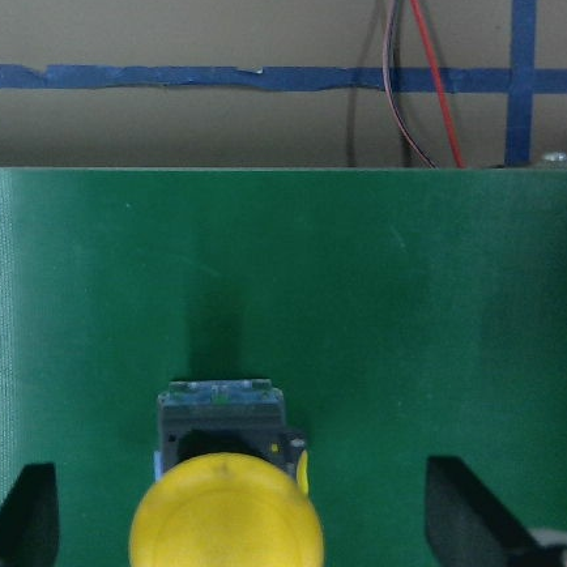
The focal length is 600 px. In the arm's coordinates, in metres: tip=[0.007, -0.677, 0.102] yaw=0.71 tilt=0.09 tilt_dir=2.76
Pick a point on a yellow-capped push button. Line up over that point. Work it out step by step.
Yellow-capped push button: at (227, 512)
Spot straight below the gripper: (238, 476)
Offset right in the picture ≈ -0.004 m
Offset up in the picture ≈ 0.000 m
Picture right, in the arm's axes = (cos(yaw), sin(yaw)) = (cos(0.71), sin(0.71)) = (0.758, 0.652)
Picture up, in the arm's axes = (-sin(yaw), cos(yaw)) = (-0.652, 0.758)
Move = offset right * picture right + offset up * picture up = -0.004 * (0.758, 0.652) + 0.000 * (-0.652, 0.758) = (-0.003, -0.003) m
Goal = tip + move = (0.007, -0.677) + (-0.003, -0.003) = (0.004, -0.680) m
Distance to move = sqrt((-0.003)^2 + (-0.003)^2) = 0.004 m
Lined up already (within 0.02 m)? 0.004 < 0.02, so yes
